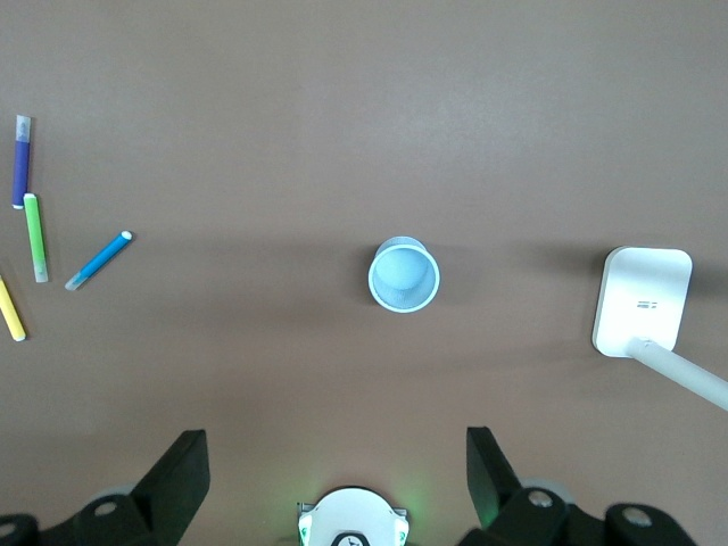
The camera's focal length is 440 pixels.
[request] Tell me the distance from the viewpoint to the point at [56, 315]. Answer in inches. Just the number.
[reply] 27
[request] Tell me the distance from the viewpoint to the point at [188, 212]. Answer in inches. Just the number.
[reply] 25
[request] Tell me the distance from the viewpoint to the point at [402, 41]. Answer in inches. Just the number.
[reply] 23
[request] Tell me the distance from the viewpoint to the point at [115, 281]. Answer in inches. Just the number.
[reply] 26
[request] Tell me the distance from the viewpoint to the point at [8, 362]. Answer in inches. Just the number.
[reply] 28
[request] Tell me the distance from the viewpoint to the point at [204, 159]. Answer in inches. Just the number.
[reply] 24
